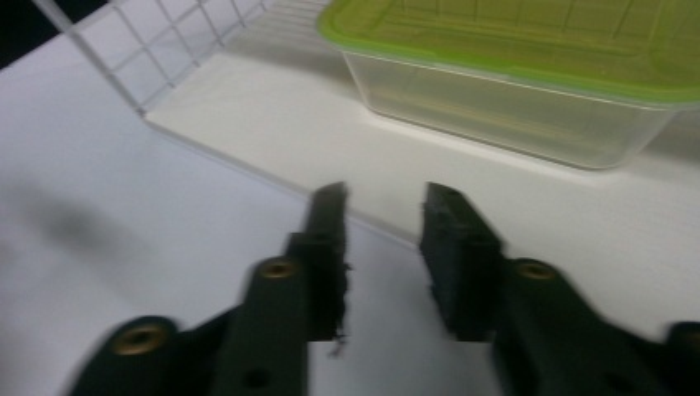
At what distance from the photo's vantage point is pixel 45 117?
0.910 ft

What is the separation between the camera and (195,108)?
226 millimetres

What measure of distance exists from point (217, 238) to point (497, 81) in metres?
0.147

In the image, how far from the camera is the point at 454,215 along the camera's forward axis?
8.7 cm

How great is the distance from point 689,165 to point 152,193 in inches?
10.24

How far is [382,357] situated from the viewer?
0.136 meters

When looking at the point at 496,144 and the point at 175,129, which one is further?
the point at 175,129

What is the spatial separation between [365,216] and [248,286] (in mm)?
97

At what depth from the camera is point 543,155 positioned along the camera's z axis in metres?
0.159

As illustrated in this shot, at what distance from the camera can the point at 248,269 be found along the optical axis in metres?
0.168

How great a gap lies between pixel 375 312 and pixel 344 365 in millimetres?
23

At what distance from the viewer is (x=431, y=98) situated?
160mm

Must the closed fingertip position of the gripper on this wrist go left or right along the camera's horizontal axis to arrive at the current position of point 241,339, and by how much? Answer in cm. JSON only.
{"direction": "left", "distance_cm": 2.6}

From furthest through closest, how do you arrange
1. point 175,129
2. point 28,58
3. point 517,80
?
1. point 28,58
2. point 175,129
3. point 517,80

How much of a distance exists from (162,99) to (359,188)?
0.160m

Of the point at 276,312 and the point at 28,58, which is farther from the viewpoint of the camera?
the point at 28,58

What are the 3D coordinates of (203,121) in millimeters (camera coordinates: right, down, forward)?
(-88, -46, 217)

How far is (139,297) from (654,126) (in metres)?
0.223

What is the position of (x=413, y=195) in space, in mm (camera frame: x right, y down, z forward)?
(29, -1, 160)

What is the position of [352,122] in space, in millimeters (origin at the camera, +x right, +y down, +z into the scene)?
(2, -40, 193)

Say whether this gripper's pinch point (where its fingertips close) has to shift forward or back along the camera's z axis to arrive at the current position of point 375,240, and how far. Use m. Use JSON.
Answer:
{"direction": "forward", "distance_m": 0.053}

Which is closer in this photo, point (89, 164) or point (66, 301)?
point (66, 301)

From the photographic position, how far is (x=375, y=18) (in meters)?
0.166

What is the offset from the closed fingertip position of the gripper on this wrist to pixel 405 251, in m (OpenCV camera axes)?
(0.016, 0.017, 0.047)

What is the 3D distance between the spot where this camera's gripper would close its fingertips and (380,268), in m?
0.051

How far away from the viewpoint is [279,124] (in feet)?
0.667

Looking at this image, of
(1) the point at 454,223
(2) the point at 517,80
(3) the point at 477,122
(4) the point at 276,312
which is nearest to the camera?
(4) the point at 276,312
